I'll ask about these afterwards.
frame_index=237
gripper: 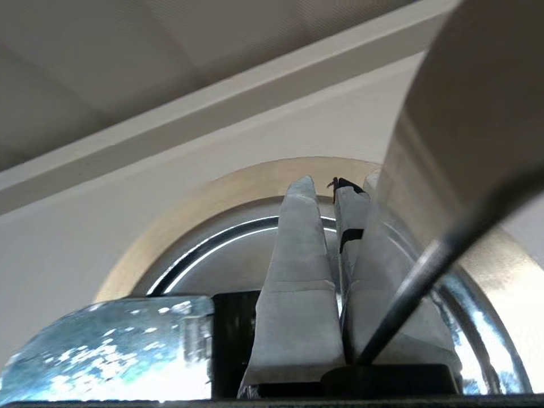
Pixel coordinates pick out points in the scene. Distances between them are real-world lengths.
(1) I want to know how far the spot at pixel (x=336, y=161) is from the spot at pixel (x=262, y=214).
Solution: Around 54 millimeters.
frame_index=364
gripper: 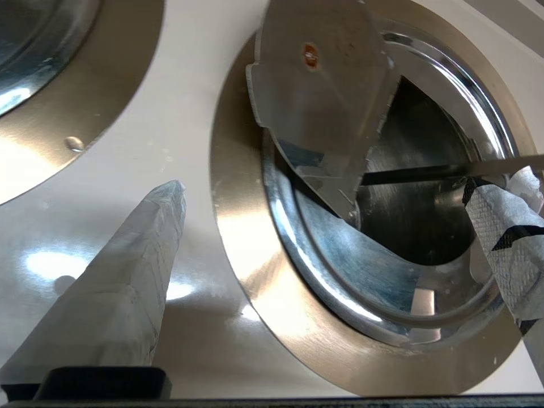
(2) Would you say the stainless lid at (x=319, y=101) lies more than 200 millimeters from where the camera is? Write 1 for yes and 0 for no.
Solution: 1
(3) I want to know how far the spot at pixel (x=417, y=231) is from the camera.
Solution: Around 253 millimeters.
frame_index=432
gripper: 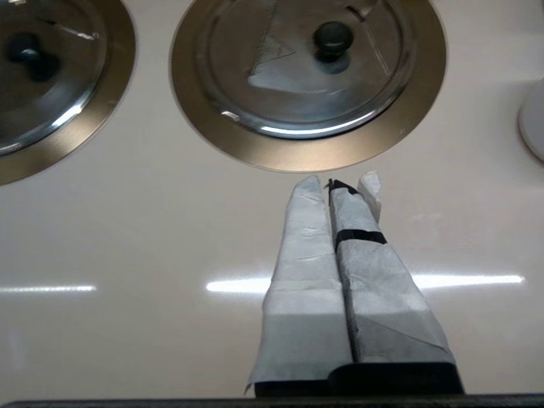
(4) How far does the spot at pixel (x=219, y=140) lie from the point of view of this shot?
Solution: Around 383 millimeters.
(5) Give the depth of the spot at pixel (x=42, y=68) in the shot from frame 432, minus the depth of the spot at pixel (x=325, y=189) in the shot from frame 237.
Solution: 227 millimeters.
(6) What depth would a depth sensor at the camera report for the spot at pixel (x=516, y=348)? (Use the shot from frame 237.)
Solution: Around 163 millimeters.
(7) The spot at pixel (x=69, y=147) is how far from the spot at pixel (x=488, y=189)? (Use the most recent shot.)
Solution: Around 426 millimeters.
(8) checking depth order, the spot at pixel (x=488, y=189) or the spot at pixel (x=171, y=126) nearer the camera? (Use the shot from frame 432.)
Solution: The spot at pixel (x=488, y=189).
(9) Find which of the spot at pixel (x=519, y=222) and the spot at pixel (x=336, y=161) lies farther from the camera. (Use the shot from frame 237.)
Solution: The spot at pixel (x=336, y=161).
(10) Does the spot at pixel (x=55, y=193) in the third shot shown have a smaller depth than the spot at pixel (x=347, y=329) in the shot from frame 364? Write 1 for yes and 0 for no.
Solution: 0
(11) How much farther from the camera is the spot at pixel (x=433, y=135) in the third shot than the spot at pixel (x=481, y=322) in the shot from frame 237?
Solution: 180 millimeters.
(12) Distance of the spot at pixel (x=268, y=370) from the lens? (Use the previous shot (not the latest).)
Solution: Around 205 millimeters.
